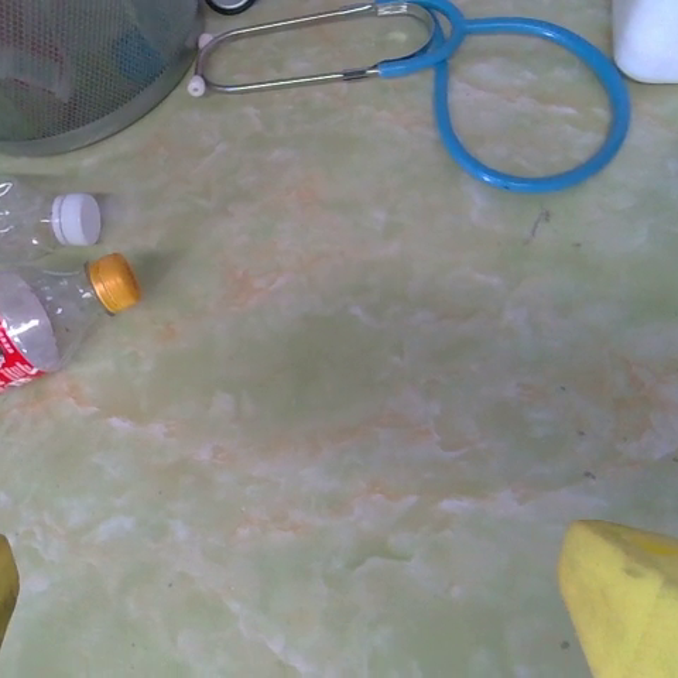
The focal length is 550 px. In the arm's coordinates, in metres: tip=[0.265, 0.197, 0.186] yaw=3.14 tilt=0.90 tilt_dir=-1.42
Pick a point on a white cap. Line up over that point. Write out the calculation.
White cap: at (75, 212)
Spot straight below the gripper: (363, 583)
Offset right in the picture: about -0.149 m
Offset up in the picture: about 0.207 m
Picture right, in the arm's axes = (cos(yaw), sin(yaw)) = (cos(3.14), sin(3.14)) = (-1.000, 0.002)
Picture up, in the arm's axes = (-sin(yaw), cos(yaw)) = (-0.002, -1.000)
Move = offset right * picture right + offset up * picture up = -0.149 * (-1.000, 0.002) + 0.207 * (-0.002, -1.000) = (0.149, -0.207) m
New position = tip + move = (0.265, 0.197) + (0.149, -0.207) = (0.414, -0.010) m
Length of the move = sqrt(0.149^2 + (-0.207)^2) = 0.255 m
Lined up before moving (within 0.02 m)? 0.255 >= 0.02, so no
